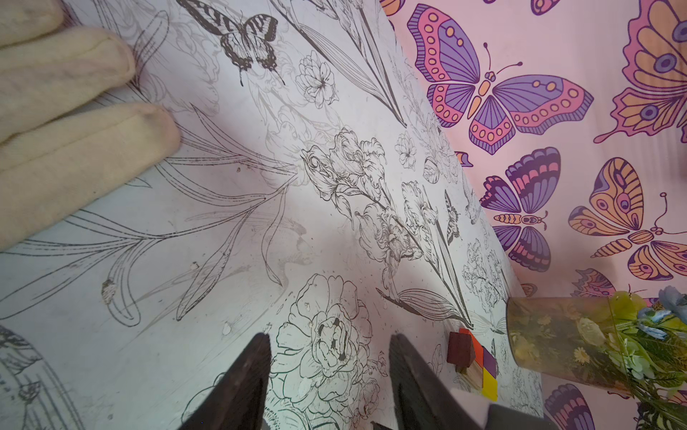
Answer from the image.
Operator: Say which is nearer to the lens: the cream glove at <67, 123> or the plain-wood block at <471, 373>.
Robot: the cream glove
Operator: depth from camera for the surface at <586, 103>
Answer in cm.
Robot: about 40.3 cm
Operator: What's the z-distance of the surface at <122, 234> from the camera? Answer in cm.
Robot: about 13.2 cm
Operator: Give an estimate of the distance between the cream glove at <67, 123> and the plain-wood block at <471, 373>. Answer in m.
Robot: about 0.489 m
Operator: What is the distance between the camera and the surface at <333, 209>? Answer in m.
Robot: about 0.244 m
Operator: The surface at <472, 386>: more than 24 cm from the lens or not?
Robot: yes
